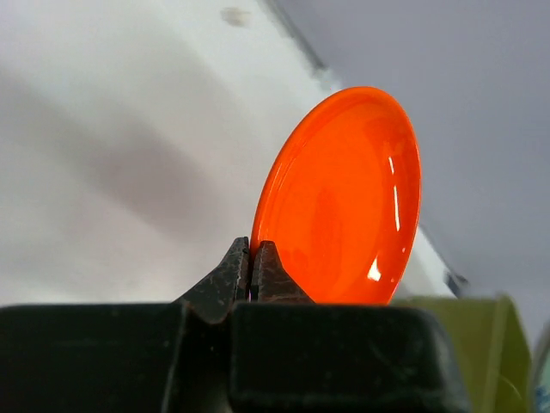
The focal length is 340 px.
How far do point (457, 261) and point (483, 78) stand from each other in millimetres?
541

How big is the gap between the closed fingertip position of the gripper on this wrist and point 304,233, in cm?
4.0

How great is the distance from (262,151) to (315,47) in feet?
0.695

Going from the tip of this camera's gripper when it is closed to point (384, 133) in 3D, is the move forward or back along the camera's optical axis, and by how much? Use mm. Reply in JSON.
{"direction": "forward", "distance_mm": 48}

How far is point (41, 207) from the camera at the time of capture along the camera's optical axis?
0.774 feet

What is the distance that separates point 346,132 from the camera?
183mm

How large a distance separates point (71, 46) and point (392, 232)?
0.904 ft

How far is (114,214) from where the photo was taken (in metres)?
0.271

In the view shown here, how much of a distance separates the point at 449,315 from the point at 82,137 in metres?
0.525

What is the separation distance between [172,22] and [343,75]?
288mm

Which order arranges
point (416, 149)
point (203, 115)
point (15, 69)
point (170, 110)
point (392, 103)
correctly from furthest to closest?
point (203, 115)
point (170, 110)
point (15, 69)
point (416, 149)
point (392, 103)

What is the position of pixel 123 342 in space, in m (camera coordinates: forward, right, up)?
(0.032, -0.014, -0.013)

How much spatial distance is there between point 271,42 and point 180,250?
274 mm

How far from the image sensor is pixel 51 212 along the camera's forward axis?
240 mm

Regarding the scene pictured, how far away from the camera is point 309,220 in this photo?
0.597 ft

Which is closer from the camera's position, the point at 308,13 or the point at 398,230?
the point at 398,230

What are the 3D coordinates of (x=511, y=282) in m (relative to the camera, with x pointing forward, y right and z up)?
(0.822, 0.599, -0.179)

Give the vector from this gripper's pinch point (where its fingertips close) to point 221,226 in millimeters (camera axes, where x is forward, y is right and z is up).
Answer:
(193, -42, 0)

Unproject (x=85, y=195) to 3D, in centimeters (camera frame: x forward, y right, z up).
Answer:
(25.6, -14.0, 1.1)

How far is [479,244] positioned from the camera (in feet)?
2.448

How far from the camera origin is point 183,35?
0.324m

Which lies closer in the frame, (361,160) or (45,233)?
(361,160)

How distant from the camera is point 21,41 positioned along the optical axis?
0.765ft

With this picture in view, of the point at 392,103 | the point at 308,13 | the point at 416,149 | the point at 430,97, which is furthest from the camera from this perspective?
the point at 430,97

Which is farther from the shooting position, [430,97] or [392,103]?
[430,97]

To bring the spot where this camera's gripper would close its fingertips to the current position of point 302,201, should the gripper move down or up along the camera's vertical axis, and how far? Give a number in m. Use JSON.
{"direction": "up", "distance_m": 0.021}

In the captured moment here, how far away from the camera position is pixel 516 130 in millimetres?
478
